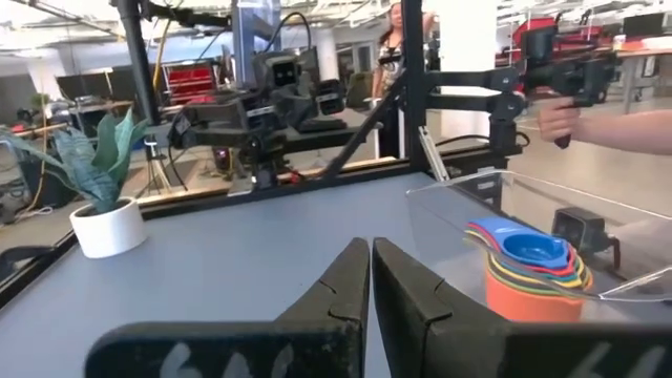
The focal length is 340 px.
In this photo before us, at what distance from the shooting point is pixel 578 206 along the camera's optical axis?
1.315 ft

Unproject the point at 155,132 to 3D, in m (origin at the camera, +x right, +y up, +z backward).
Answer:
(-0.580, 0.190, -1.073)

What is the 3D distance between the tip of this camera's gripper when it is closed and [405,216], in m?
0.494

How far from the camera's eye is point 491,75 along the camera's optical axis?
2.701 feet

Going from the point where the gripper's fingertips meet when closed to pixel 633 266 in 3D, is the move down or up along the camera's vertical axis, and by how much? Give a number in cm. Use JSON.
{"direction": "down", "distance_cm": 5.9}

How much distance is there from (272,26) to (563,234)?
1.196 meters

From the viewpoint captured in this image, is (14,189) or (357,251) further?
(14,189)

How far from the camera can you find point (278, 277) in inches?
17.96

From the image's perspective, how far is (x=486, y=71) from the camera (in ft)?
2.715

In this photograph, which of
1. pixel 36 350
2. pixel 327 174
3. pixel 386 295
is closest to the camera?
pixel 386 295

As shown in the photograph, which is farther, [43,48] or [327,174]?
[43,48]

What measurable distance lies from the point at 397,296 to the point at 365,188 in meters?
0.682

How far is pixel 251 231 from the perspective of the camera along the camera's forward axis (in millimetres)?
607

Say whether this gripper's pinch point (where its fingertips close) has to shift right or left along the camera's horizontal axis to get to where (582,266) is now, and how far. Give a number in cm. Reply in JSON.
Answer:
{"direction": "right", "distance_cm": 21.0}

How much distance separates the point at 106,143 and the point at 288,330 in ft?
2.086

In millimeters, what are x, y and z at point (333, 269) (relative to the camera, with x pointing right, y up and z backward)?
(-1, -18, -81)

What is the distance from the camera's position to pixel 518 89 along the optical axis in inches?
31.88

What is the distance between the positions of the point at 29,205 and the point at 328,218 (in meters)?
4.580

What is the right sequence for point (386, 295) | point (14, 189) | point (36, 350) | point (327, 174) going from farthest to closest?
point (14, 189) → point (327, 174) → point (36, 350) → point (386, 295)

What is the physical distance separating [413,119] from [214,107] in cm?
44.8

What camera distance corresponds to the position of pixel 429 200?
0.423 meters

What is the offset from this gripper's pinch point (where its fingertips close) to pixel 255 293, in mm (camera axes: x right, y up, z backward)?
(-115, -108, -319)

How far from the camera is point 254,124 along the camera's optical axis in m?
0.603

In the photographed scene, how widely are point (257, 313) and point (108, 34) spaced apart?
16.974ft

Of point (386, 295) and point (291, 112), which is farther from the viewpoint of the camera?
point (291, 112)

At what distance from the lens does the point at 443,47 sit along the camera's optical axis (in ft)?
12.624

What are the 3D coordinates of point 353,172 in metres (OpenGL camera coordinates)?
(0.034, 0.048, -0.812)
